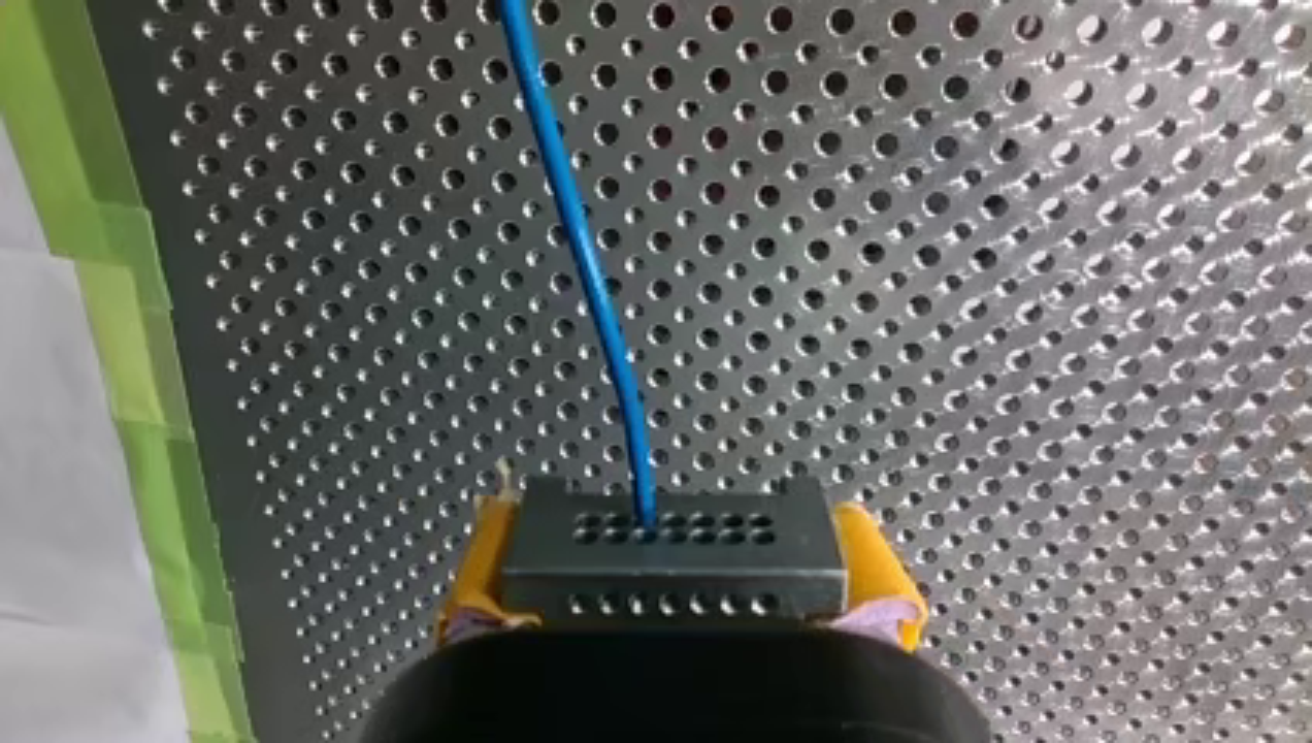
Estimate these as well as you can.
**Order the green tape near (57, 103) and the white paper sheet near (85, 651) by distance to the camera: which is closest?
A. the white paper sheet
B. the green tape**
B

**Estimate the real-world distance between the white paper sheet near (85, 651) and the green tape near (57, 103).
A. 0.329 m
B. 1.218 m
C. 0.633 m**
A

